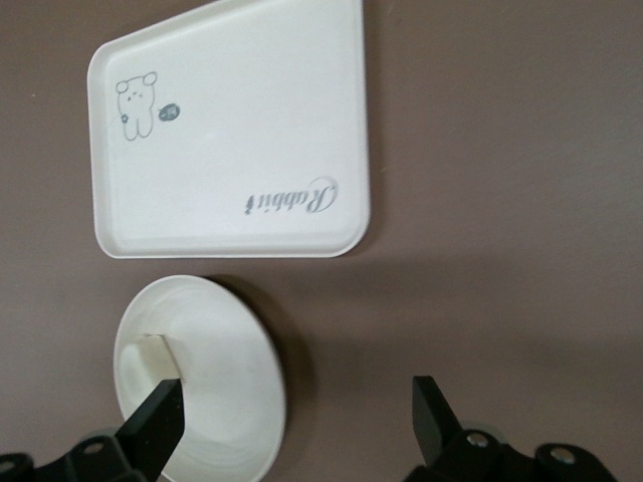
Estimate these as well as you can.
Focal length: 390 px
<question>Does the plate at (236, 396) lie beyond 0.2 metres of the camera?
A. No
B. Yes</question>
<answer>B.</answer>
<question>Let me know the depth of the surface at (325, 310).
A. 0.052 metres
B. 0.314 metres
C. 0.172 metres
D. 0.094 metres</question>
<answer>B.</answer>
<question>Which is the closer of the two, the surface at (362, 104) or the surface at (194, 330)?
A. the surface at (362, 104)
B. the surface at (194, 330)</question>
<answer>A.</answer>
